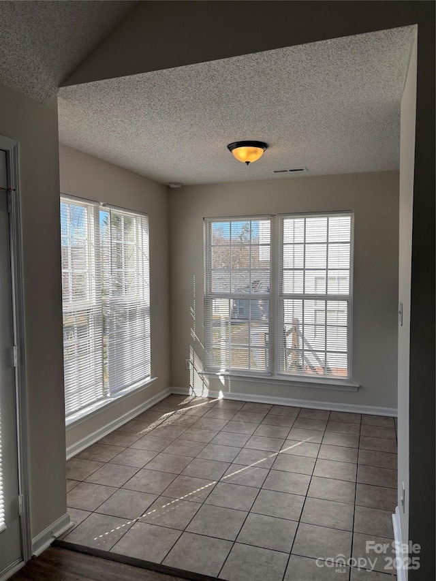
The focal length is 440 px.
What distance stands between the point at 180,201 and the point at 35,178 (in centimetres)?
296

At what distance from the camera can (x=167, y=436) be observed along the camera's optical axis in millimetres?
4105

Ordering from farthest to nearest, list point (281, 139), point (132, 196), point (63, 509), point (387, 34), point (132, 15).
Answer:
point (132, 196) → point (281, 139) → point (63, 509) → point (132, 15) → point (387, 34)

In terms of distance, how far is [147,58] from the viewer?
2.23 metres

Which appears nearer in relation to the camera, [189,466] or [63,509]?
[63,509]

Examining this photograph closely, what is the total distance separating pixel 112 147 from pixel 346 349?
313 cm

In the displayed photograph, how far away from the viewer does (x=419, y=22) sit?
1.81 metres

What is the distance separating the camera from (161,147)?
142 inches

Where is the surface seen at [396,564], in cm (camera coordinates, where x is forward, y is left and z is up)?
(234, -96, -147)

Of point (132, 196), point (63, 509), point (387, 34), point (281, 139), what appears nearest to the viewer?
point (387, 34)

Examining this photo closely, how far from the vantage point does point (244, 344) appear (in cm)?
516

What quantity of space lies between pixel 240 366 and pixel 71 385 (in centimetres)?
216

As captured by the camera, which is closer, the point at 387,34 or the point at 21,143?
the point at 387,34

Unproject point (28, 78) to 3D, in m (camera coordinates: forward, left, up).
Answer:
(2.29, 0.99, 1.11)

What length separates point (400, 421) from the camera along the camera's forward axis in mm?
2582

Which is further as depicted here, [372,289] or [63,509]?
[372,289]

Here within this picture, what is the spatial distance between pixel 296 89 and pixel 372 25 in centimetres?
62

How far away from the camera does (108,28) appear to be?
7.47 feet

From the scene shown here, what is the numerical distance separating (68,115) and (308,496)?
3.06 m

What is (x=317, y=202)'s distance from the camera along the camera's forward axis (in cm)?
477

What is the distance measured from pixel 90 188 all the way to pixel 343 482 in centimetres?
318

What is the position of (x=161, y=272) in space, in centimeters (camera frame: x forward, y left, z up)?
(521, 67, 22)

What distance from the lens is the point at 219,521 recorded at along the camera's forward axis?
2750mm
